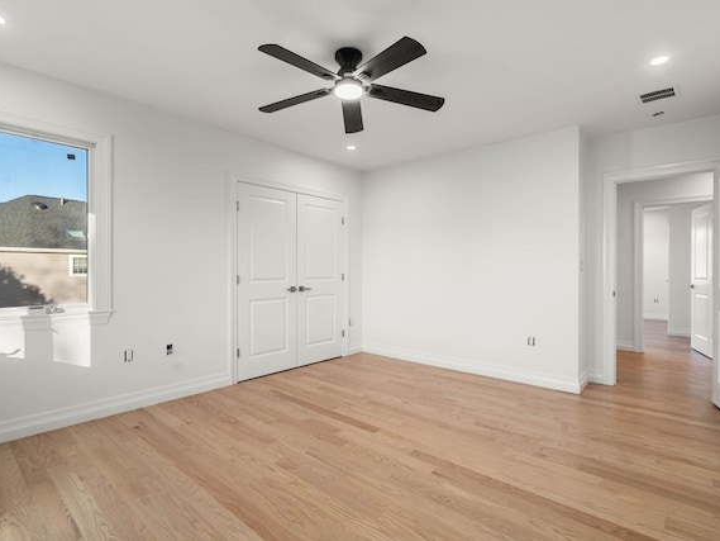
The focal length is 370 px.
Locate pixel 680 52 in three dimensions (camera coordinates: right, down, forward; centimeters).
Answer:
(213, -145, 247)

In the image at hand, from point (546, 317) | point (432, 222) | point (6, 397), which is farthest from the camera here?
point (432, 222)

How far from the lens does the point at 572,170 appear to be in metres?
3.75

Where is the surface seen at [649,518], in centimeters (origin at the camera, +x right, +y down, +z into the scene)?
(143, 122, 184)

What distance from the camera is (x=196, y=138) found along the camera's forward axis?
3698 mm

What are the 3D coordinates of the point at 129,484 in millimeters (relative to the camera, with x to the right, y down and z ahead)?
(-1324, 1229, 2143)

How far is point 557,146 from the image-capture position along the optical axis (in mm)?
3836

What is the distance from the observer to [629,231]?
5.60 meters

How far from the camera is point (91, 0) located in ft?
6.69

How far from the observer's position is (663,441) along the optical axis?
2.65 meters

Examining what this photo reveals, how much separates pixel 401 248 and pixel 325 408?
256 centimetres

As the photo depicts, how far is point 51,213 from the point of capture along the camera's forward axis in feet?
9.68

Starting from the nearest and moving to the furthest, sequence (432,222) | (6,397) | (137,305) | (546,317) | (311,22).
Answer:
(311,22), (6,397), (137,305), (546,317), (432,222)

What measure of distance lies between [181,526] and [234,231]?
2.80 m

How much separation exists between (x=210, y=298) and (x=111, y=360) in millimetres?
999

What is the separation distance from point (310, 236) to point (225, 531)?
3521 mm

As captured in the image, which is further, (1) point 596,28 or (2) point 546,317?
(2) point 546,317

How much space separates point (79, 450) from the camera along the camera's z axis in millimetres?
2541

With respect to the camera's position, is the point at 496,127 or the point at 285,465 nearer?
the point at 285,465

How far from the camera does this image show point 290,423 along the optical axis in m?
2.97

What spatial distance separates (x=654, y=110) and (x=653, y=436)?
2.78m

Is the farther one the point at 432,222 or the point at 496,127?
the point at 432,222

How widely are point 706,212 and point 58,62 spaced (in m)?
7.79
